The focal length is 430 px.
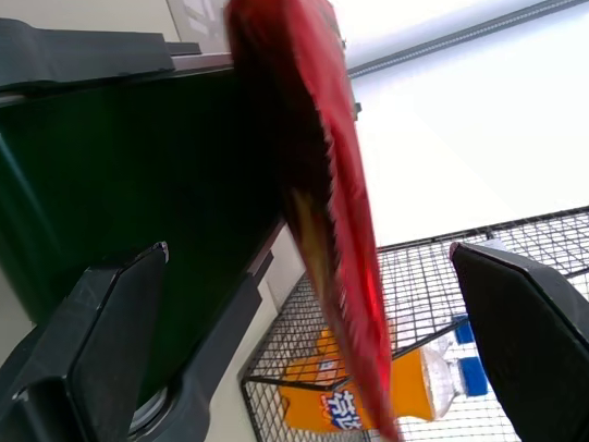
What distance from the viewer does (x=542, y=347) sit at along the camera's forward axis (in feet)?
0.238

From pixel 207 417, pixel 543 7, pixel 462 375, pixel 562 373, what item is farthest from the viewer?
pixel 543 7

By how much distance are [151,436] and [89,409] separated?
0.046 m

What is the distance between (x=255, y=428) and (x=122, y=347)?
0.878 feet

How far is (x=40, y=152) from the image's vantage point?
88mm

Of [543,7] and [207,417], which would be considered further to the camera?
[543,7]

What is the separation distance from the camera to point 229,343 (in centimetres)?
13.4

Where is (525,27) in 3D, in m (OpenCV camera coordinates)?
(0.416, -0.349, 0.797)

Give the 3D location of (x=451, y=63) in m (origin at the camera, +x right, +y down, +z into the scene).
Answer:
(0.296, -0.299, 0.834)

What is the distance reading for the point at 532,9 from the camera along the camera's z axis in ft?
2.568

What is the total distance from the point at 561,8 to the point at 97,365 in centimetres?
95.1

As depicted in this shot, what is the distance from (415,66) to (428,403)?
2.289 ft

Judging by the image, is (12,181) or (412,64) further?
(412,64)

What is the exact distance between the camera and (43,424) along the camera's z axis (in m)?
0.056

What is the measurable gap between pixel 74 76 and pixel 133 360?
6.2 centimetres

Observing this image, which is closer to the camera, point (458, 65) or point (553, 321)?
point (553, 321)

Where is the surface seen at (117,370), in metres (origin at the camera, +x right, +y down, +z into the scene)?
(-0.030, 0.025, 0.070)

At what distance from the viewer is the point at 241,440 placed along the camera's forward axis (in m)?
0.290

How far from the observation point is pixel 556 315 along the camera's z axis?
0.229 ft

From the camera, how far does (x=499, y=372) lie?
0.285 feet

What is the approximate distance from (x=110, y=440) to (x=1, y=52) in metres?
0.071

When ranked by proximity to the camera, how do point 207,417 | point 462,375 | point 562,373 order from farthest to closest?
point 462,375, point 207,417, point 562,373

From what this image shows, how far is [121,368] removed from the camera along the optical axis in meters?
0.071
